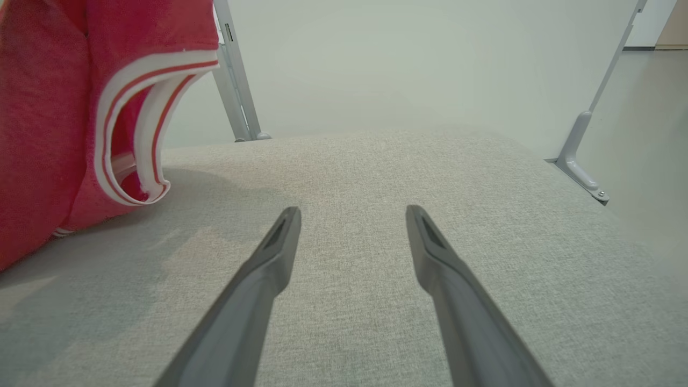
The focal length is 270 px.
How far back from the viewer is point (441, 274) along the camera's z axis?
0.08 meters

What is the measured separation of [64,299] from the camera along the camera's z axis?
0.20 m

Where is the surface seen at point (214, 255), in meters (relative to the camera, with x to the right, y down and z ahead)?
(-0.110, 0.054, 0.224)

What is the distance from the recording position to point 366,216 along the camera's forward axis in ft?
0.83

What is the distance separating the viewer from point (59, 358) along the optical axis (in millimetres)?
162

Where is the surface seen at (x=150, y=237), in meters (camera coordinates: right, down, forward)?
(-0.179, 0.042, 0.242)

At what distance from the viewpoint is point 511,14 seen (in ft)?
1.66

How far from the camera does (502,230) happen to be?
0.24 m

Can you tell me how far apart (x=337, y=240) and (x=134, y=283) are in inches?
6.49

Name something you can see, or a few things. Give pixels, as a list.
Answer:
- slanted metal strut [575, 135]

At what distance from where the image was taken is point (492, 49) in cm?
54.4

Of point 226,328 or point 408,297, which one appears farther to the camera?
point 408,297

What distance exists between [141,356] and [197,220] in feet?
0.40

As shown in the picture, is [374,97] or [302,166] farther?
[374,97]

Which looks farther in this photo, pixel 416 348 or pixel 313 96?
pixel 313 96

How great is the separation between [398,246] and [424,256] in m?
0.14

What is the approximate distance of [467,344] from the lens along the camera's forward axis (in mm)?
61

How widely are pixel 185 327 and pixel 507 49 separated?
708mm
